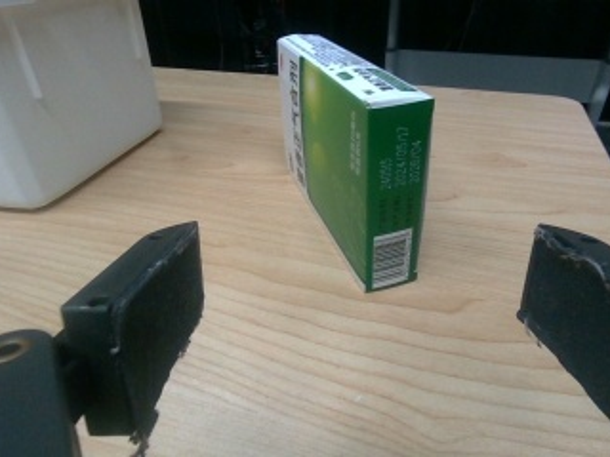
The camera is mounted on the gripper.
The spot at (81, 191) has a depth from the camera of 29.9 centimetres.
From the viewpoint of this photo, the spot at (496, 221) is 24.7 centimetres away.
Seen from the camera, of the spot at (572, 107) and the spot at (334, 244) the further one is the spot at (572, 107).
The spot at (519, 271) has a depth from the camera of 20.9 centimetres.
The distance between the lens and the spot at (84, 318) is 6.2 centimetres.
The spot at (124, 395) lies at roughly 6.6 centimetres from the camera.
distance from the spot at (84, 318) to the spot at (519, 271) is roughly 20.5 centimetres
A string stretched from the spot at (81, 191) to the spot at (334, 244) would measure 19.0 centimetres.
